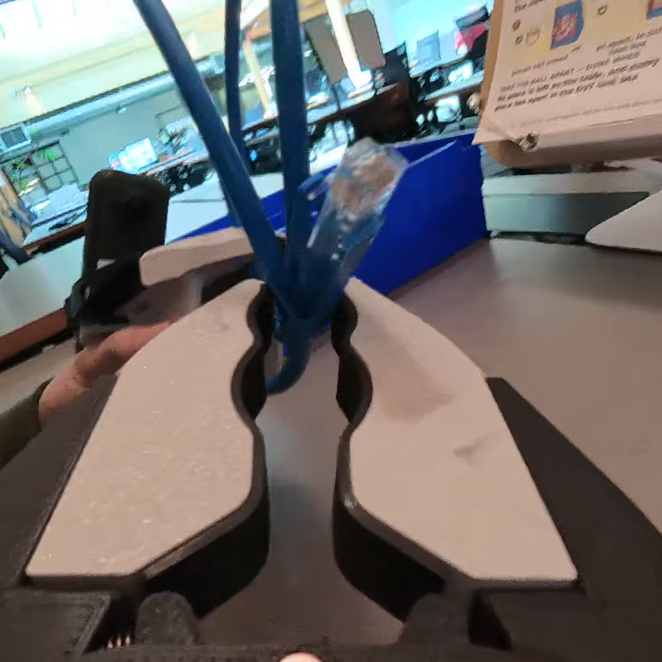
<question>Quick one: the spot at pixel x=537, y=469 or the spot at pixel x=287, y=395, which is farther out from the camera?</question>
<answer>the spot at pixel x=287, y=395</answer>
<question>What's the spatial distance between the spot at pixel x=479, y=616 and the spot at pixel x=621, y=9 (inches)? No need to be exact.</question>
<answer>15 inches</answer>
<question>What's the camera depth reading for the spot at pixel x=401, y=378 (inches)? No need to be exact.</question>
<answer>4 inches</answer>
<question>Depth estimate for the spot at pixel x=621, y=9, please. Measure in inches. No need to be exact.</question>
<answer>13 inches</answer>
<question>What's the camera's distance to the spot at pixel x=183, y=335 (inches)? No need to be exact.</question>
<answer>4 inches</answer>
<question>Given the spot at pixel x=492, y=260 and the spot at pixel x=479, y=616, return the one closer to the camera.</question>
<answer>the spot at pixel x=479, y=616</answer>
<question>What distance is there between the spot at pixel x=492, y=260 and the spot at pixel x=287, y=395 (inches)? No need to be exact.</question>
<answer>9 inches</answer>
